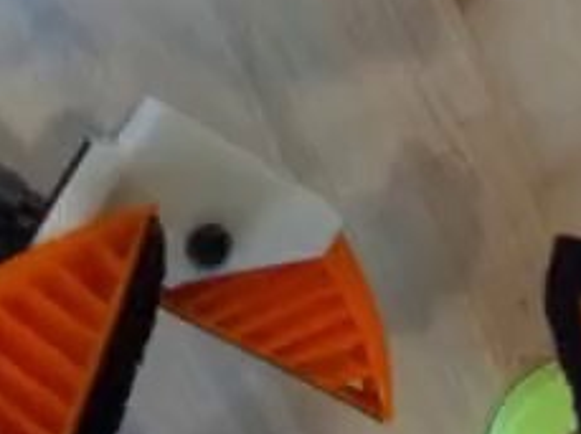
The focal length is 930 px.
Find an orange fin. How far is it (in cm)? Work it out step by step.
Pixel: (290, 313)
Endpoints: (272, 365), (338, 236)
Span in pixels = √((338 − 272)² + (365 − 236)²) = 145 px
Actual span ≈ 3.7 cm
Distance from the camera = focal length × actual span ÷ span in pixels = 930 × 3.7 ÷ 145 = 23.7 cm
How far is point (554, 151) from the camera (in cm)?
40.3
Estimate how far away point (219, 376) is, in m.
0.395
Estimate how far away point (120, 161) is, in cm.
19.3
